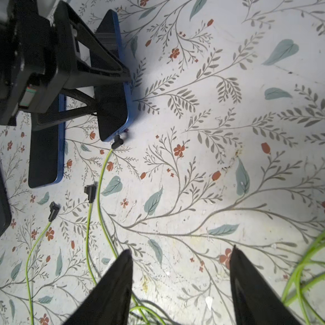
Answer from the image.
left or right for the short black plug at x=117, y=141
=> left
Teleop check — nudging the hand 7 cm forward, would it still be short of the short black plug at x=117, y=141? True or false?
=> true
